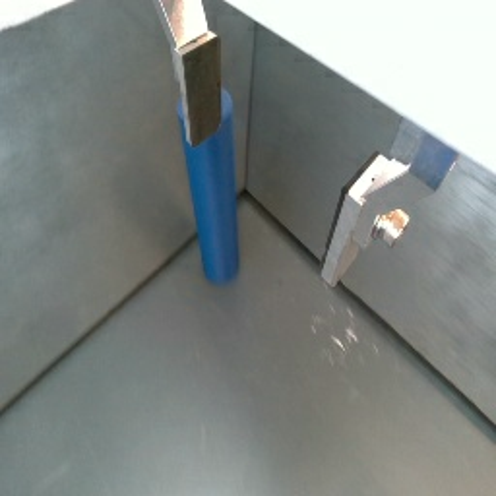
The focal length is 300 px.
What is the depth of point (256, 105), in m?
0.377
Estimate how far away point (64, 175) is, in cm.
28.4
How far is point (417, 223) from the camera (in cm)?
27.6
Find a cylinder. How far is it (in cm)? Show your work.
Position in the image: (210, 163)
Opposite edges: (190, 188), (235, 186)
Apparent size = sqrt((235 - 190)^2 + (188 - 186)^2) = 45 px
Actual size: about 3.7 cm
Depth = focal length * actual size / apparent size = 300 * 3.7 / 45 = 24.7 cm
